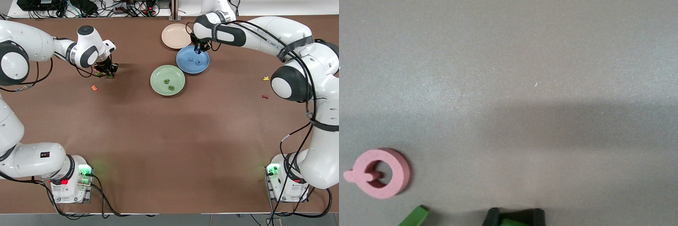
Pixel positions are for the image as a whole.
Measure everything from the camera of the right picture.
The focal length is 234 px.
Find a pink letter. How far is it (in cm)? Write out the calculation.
Pixel: (381, 173)
Opposite edges: (358, 156), (405, 187)
Apparent size = √((405 − 358)² + (187 − 156)²) = 56 px
Real size ≈ 3.4 cm
Distance from the camera = focal length × real size / apparent size = 234 × 3.4 / 56 = 14.2 cm
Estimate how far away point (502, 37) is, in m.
0.142
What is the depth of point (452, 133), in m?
0.151
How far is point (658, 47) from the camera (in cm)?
14.3
